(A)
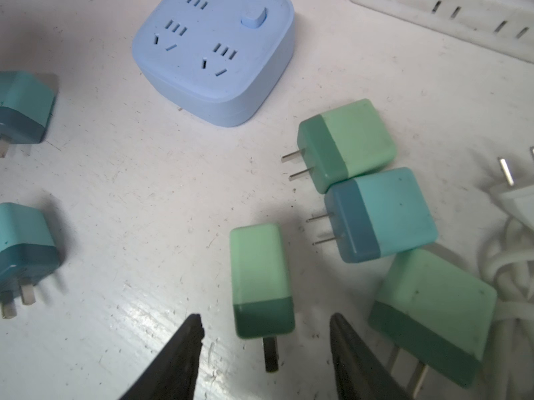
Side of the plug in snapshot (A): left.
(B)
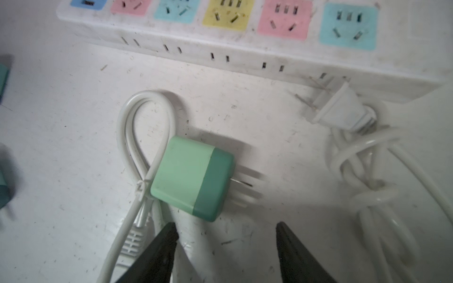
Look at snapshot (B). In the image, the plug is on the right.
